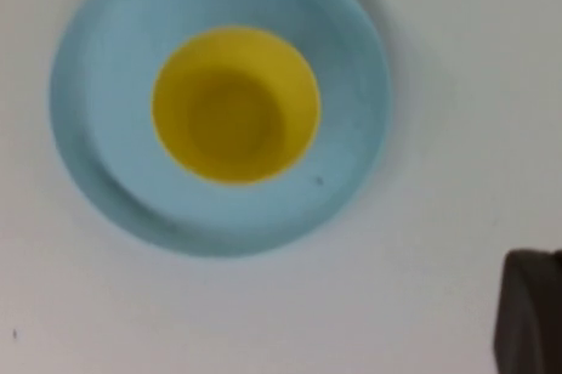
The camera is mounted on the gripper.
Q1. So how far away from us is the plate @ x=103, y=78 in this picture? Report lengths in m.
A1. About 0.403 metres.

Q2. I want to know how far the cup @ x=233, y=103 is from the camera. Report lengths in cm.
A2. It's about 40.4 centimetres away.

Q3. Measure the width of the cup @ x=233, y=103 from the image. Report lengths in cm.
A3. roughly 9.2 centimetres

